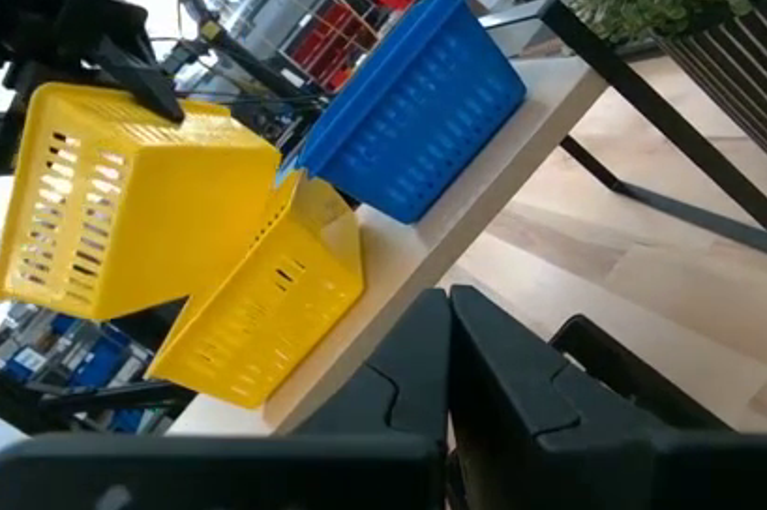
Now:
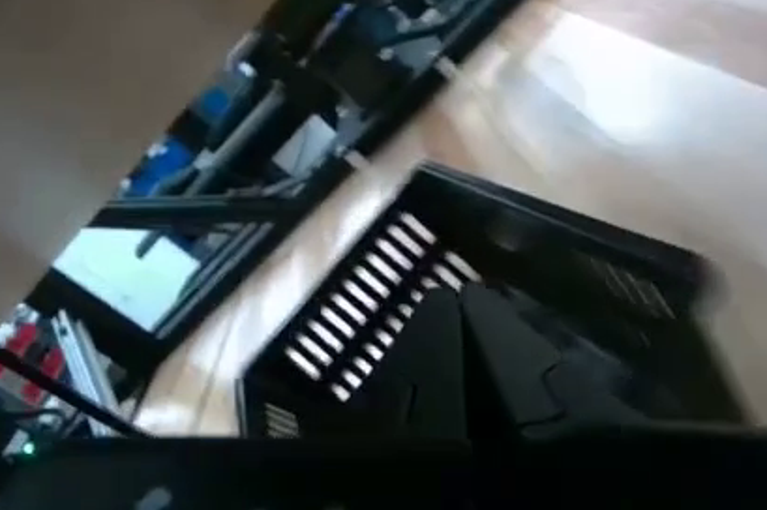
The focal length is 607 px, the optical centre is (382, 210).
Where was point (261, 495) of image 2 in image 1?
on the gripper
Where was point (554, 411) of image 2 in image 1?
on the gripper
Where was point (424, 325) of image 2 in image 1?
on the gripper
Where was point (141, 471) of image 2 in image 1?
on the gripper
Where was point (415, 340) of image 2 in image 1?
on the gripper
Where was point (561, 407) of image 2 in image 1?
on the gripper
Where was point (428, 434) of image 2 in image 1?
on the gripper
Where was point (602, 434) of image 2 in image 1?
on the gripper
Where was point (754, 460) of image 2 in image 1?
on the gripper
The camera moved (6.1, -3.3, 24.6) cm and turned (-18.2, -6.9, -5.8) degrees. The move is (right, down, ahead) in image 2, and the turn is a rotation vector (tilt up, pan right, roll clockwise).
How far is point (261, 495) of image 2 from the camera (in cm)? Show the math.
In image 1: it moves with the camera, so can't triangulate
Depth by eye ≈ 3.4 cm
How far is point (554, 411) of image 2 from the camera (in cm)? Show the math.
In image 1: it moves with the camera, so can't triangulate
Depth by eye ≈ 6.1 cm
